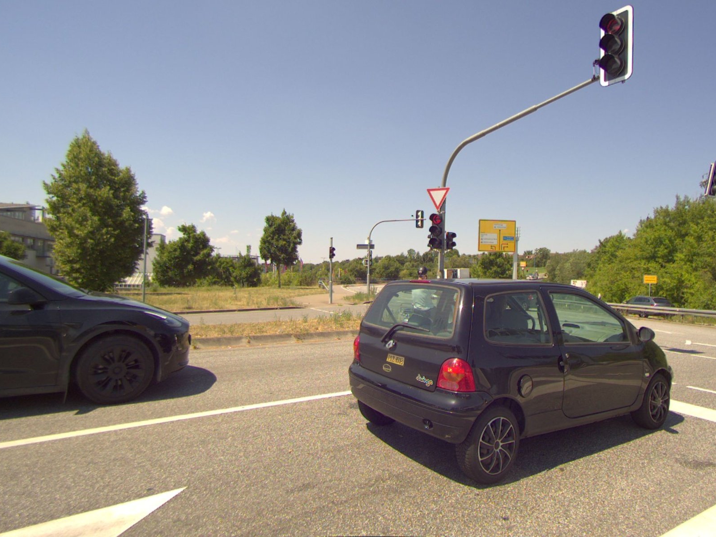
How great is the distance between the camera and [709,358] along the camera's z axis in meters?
8.33

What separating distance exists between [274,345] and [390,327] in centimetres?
500

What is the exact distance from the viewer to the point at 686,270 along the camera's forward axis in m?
34.6

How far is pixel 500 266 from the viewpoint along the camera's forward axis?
59.4 m

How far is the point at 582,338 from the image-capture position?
3.85 m

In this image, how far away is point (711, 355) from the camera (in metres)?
8.65

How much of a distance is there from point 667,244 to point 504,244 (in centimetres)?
1567

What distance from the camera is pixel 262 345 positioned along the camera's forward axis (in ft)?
27.0

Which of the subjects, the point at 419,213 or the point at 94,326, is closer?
the point at 94,326

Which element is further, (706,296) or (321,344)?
(706,296)

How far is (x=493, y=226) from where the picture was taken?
49.5 meters

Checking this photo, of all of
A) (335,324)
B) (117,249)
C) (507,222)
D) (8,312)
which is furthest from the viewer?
(507,222)

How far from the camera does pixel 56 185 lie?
23505mm

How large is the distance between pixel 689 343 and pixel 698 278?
28.3 metres

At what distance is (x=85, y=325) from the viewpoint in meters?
4.64

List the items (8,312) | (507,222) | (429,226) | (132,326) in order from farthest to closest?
1. (507,222)
2. (429,226)
3. (132,326)
4. (8,312)

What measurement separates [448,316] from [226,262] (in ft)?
218

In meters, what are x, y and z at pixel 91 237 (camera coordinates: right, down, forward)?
(-13.54, -1.51, 23.02)

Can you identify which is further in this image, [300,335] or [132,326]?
[300,335]

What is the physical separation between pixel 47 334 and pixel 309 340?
493 cm

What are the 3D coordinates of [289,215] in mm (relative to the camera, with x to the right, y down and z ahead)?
(-7243, -5429, 47396)

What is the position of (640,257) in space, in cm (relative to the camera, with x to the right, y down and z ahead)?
(2641, -96, 4004)

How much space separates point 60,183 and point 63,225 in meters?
2.75
